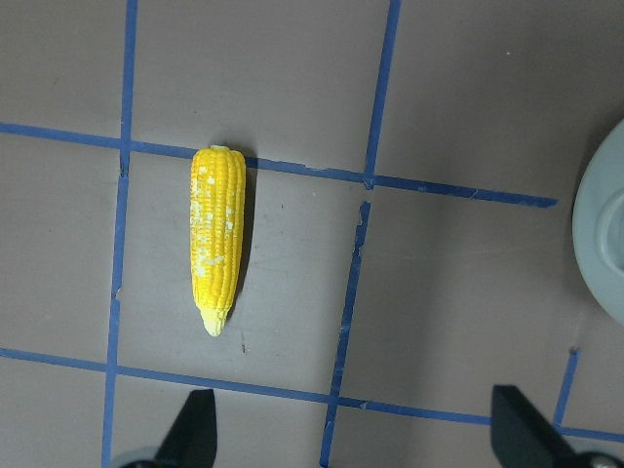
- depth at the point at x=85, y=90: 42.9 cm
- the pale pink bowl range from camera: can't see any pale pink bowl
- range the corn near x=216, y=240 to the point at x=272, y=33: 19.6 cm
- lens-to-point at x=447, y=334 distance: 46.4 cm
